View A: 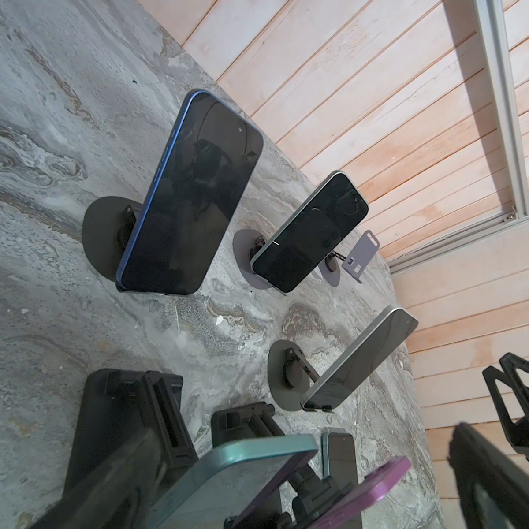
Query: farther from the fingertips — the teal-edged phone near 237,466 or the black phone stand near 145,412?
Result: The black phone stand
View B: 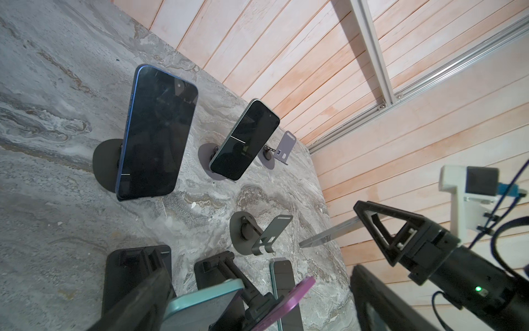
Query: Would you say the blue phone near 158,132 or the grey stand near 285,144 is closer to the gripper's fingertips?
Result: The blue phone
